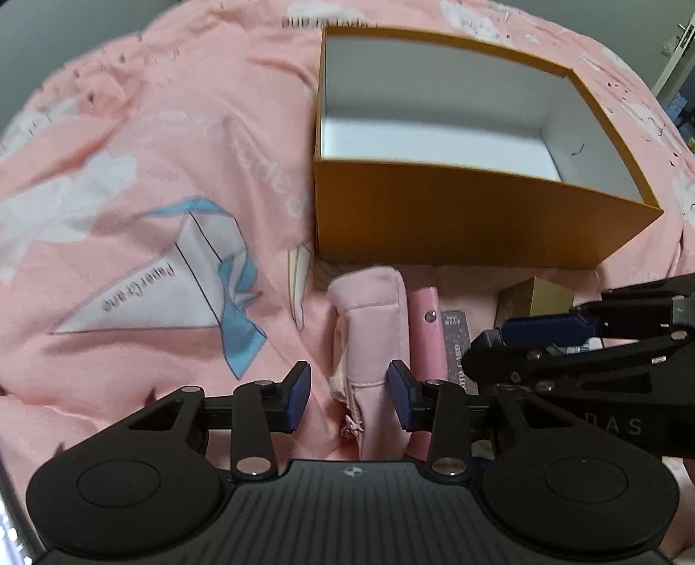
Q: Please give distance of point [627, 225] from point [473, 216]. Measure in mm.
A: 152 mm.
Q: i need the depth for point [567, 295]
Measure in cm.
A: 21.4 cm.
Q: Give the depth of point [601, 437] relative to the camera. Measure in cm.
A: 5.5 cm.
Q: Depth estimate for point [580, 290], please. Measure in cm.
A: 25.6 cm.
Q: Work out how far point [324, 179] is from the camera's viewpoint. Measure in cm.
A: 17.5 cm.
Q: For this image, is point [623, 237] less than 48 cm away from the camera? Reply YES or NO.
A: YES.
